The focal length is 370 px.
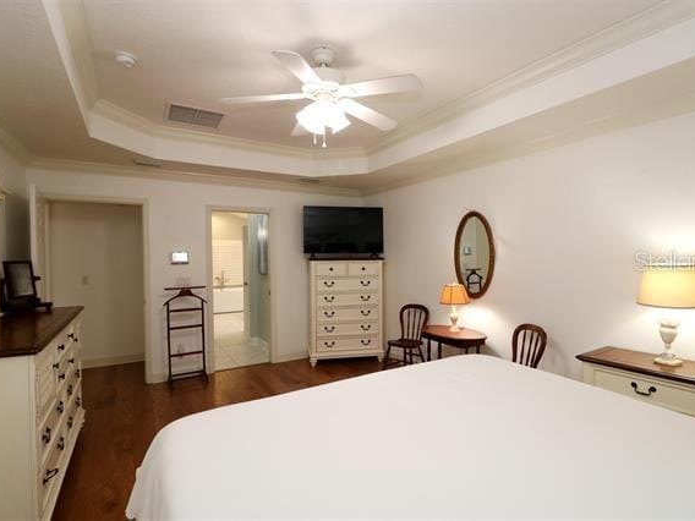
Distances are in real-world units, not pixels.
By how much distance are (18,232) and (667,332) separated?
4918 millimetres

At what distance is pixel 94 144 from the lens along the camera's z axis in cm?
315

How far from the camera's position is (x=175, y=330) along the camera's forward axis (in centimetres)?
432

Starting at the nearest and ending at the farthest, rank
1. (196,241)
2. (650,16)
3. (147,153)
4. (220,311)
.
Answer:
(650,16), (147,153), (196,241), (220,311)

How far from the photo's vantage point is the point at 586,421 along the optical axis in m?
1.46

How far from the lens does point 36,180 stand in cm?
366

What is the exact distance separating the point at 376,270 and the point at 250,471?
3.64 m

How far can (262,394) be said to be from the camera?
382 cm

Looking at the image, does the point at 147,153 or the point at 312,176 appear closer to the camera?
the point at 147,153

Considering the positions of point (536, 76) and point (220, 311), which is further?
point (220, 311)

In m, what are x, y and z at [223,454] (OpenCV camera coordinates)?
(-0.42, 0.67, 1.29)

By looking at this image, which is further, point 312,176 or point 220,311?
point 220,311

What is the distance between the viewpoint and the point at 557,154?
2.97 m

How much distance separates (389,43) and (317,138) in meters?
1.83

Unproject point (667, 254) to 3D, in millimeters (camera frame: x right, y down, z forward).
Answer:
(2079, -36, 2351)

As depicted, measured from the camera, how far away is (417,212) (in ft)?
14.6

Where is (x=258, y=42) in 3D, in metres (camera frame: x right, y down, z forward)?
(-0.51, -1.25, 2.15)

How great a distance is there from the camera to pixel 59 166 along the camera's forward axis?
371 centimetres

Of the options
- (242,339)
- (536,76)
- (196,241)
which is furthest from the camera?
(242,339)

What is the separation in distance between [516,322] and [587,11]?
7.80 ft

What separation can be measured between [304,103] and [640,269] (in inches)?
108

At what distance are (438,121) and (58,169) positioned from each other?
367 cm

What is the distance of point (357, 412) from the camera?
1.58 meters
